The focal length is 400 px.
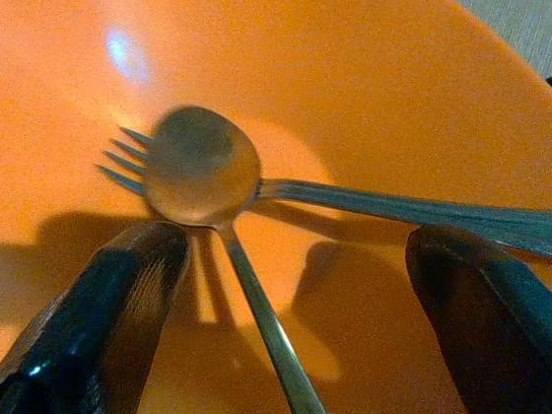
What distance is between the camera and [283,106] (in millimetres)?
154

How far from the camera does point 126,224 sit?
0.439 ft

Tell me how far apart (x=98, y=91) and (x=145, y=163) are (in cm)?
3.3

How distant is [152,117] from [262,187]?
0.174 ft

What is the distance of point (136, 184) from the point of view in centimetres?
14.4

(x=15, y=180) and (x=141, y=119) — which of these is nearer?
(x=15, y=180)

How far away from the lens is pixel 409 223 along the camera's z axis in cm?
11.5

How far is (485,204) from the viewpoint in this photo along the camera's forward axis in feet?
0.365

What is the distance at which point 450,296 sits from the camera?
0.084 m

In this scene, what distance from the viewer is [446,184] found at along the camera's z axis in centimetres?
11.9

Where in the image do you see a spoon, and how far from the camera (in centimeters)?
(203,164), 14.0 centimeters

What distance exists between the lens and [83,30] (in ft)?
0.466

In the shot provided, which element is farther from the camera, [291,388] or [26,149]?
[26,149]

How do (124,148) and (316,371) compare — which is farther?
(124,148)

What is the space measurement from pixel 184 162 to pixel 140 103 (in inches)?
1.26

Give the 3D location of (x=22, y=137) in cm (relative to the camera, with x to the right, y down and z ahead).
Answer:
(-8.5, -2.3, 13.1)

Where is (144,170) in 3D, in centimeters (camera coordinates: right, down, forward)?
(-4.8, -1.3, 14.4)

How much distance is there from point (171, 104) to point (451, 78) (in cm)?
10.0
